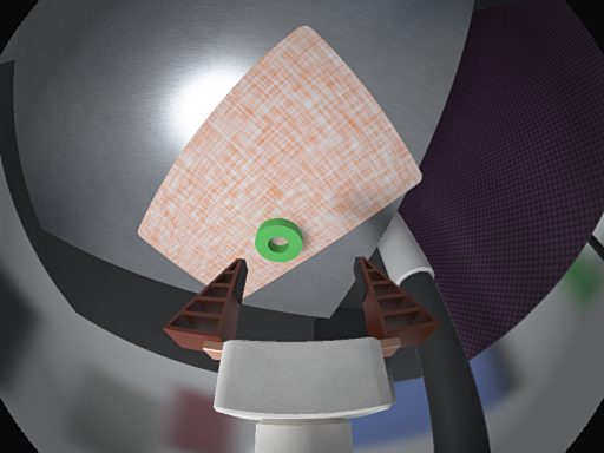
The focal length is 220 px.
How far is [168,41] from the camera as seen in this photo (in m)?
0.16

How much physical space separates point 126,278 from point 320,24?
2.62 metres

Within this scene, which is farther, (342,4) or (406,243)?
(406,243)

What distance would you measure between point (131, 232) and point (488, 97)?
3.303 ft

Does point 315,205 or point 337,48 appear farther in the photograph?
point 315,205

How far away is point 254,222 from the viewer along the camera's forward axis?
31.9cm

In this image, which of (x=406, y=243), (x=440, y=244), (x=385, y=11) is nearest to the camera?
(x=385, y=11)

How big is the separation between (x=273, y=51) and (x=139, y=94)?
0.19m

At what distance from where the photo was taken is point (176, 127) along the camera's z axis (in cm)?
23.4

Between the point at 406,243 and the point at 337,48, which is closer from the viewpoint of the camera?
the point at 337,48

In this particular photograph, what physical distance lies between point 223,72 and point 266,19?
3.24 inches

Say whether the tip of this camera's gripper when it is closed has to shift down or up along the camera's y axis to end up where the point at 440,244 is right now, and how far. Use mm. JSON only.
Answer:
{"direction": "down", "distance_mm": 31}

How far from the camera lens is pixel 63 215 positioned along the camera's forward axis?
310 mm

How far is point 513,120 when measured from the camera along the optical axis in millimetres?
322

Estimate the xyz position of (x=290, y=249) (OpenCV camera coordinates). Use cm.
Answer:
(-1.7, 3.5, 32.4)

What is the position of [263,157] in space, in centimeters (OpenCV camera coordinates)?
(-4.9, -8.8, 26.2)

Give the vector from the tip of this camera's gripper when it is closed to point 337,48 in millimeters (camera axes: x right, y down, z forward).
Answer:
(42, -229, 30)

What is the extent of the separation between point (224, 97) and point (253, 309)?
1.96 m

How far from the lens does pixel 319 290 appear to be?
1.366ft

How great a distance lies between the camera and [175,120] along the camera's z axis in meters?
0.23

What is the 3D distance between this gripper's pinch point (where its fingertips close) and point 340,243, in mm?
201

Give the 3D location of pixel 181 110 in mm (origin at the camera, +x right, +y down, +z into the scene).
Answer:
(-157, -151, 221)

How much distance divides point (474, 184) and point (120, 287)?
311.9 cm

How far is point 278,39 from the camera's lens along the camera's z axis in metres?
0.18

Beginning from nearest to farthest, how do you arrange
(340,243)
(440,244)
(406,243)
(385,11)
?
(385,11) → (340,243) → (406,243) → (440,244)

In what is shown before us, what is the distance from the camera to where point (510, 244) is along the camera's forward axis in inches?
13.23
